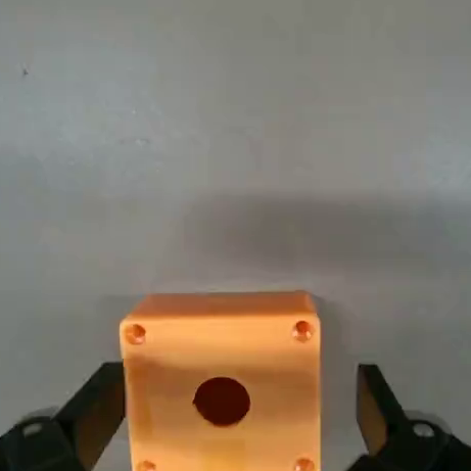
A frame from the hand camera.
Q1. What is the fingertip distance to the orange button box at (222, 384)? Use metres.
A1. Around 0.010 metres to the orange button box at (222, 384).

